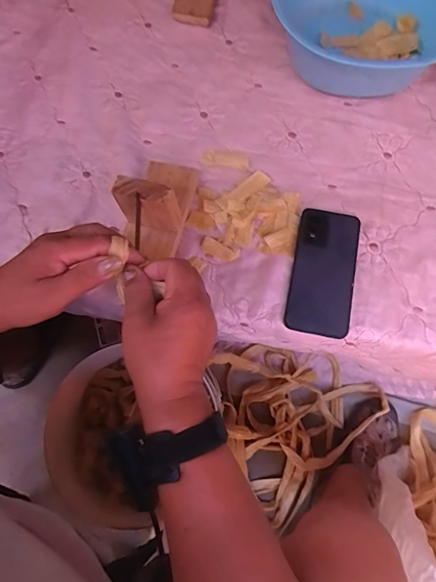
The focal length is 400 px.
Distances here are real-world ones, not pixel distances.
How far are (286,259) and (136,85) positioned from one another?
1.239 feet

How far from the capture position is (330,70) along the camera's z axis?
0.548m

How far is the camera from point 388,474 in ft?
2.095

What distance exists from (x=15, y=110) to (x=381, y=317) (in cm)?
63.3

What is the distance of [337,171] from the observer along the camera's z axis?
1.813 feet

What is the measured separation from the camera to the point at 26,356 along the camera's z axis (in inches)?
32.74

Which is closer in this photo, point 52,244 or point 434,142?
point 52,244

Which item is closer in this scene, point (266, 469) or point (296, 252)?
point (296, 252)

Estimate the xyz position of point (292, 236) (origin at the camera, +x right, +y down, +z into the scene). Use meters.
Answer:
(0.098, -0.071, 0.521)

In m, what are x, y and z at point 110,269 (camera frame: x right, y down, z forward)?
(-0.094, -0.019, 0.354)

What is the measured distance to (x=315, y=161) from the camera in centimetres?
56.0

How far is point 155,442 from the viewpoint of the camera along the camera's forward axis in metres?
0.340

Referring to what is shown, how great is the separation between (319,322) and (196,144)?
30.6cm

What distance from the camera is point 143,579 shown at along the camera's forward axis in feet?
1.545

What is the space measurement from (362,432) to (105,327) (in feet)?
1.902

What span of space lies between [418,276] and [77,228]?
0.407 meters

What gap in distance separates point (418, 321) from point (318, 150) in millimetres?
271

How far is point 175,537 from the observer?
28.7 centimetres

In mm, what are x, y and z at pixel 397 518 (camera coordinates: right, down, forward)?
(250, 315, 558)

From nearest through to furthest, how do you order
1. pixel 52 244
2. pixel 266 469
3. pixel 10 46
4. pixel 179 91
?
1. pixel 52 244
2. pixel 179 91
3. pixel 10 46
4. pixel 266 469

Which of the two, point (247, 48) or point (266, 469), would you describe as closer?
point (247, 48)

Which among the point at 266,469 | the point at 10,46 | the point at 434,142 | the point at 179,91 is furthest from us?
the point at 266,469

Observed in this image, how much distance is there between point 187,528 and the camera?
0.288m
